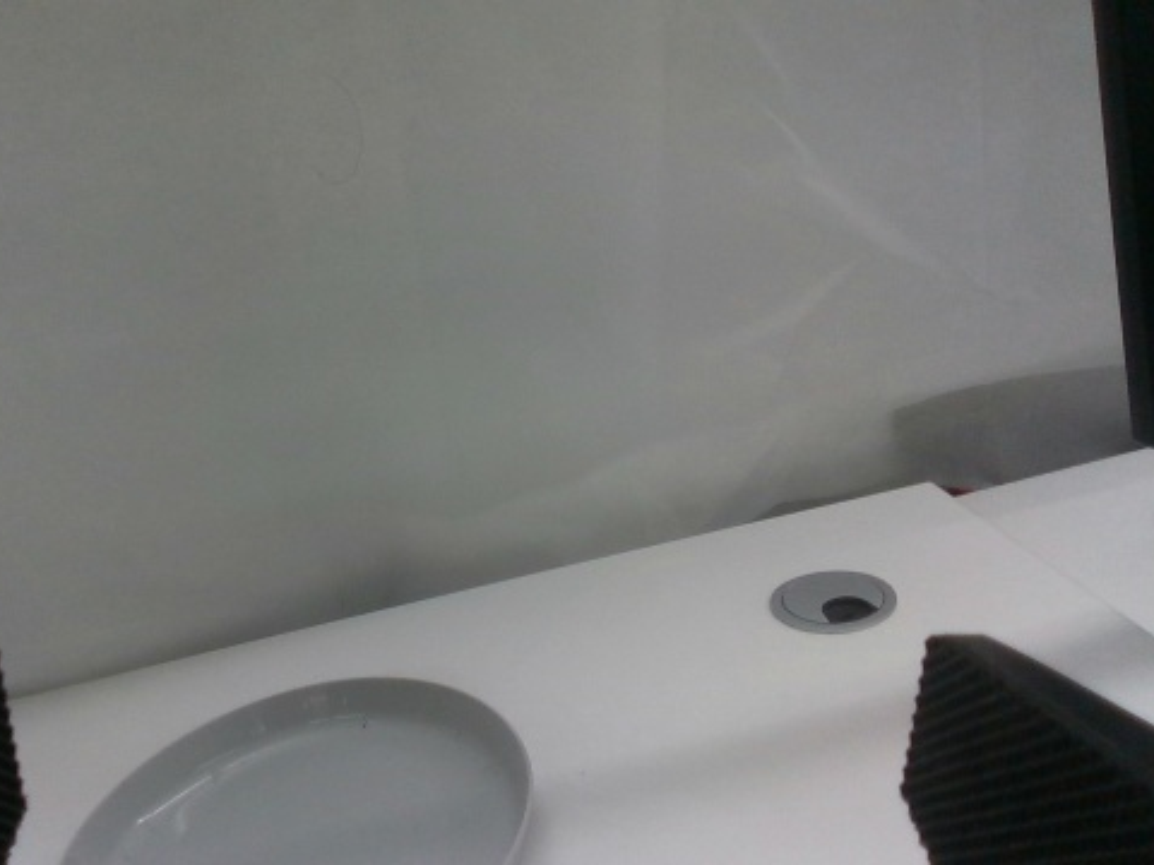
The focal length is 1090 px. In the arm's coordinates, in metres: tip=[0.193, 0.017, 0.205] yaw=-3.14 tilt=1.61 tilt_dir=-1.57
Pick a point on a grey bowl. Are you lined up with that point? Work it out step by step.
Grey bowl: pixel (318, 774)
Spot straight below the gripper: below the image
Gap right in the image ≈ -0.089 m
Gap up in the image ≈ 0.301 m
Image right, in the arm's axes = (cos(yaw), sin(yaw)) = (cos(-3.14), sin(-3.14)) = (-1.000, -0.002)
Image up, in the arm's axes = (-sin(yaw), cos(yaw)) = (0.002, -1.000)
Move = gap right × image right + gap up × image up = -0.089 × (-1.000, -0.002) + 0.301 × (0.002, -1.000) = (0.090, -0.301) m
Target = tip + move = (0.193, 0.017) + (0.090, -0.301) = (0.283, -0.284) m
Distance to move = √(0.090² + (-0.301)²) = 0.314 m
Lined up (within 0.02 m)? 0.314 ≥ 0.02, so no
